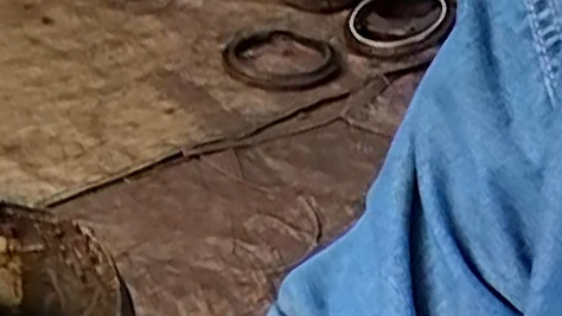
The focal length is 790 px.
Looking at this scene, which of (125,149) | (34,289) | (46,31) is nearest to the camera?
(34,289)

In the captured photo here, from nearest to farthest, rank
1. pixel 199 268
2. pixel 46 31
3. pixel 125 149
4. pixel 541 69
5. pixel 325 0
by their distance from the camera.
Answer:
pixel 541 69, pixel 199 268, pixel 125 149, pixel 46 31, pixel 325 0

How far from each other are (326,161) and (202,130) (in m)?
0.206

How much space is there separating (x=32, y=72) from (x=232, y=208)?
37.7 centimetres

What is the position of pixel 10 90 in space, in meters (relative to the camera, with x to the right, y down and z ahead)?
(-0.407, -0.102, 1.171)

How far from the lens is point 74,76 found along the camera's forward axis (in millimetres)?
1234

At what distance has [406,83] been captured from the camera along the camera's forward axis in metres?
1.498

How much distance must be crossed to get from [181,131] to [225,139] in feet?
0.233

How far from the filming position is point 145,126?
1.209 metres

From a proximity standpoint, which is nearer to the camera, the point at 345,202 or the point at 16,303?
the point at 16,303

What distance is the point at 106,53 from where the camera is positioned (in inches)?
51.67

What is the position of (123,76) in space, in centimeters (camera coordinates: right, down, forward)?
(-25.9, -13.5, 128.8)

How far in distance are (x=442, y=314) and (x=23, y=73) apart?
3.388 feet

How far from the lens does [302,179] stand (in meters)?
1.225

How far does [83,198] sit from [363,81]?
2.045ft

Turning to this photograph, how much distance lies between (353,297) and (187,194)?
836mm

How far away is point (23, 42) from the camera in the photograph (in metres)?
1.213

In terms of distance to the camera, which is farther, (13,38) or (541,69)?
(13,38)

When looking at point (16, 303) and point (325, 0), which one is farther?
point (325, 0)

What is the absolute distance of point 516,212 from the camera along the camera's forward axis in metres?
0.253

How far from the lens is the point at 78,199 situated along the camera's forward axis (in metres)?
1.063

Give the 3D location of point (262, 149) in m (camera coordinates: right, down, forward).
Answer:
(-0.029, -0.013, 1.245)

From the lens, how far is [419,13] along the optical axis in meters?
1.671
